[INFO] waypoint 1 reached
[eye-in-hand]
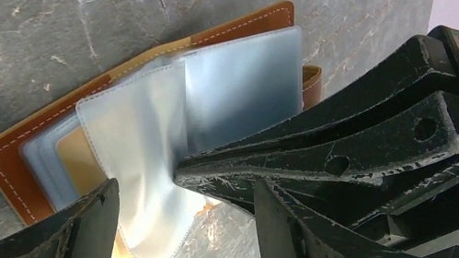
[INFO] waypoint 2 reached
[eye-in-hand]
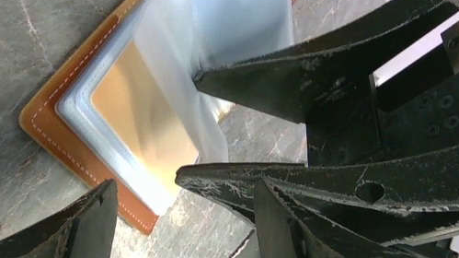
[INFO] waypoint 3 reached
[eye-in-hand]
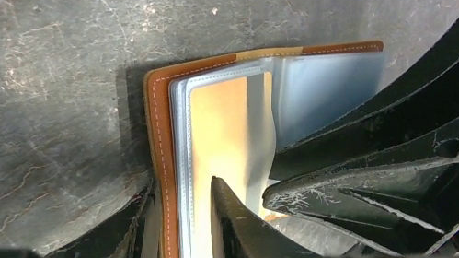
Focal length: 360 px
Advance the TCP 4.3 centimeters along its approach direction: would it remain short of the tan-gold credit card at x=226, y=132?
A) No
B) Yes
A)
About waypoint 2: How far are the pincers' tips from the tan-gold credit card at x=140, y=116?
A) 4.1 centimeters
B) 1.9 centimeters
A)
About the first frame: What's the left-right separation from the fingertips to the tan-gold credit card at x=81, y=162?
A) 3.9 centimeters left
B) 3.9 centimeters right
A)
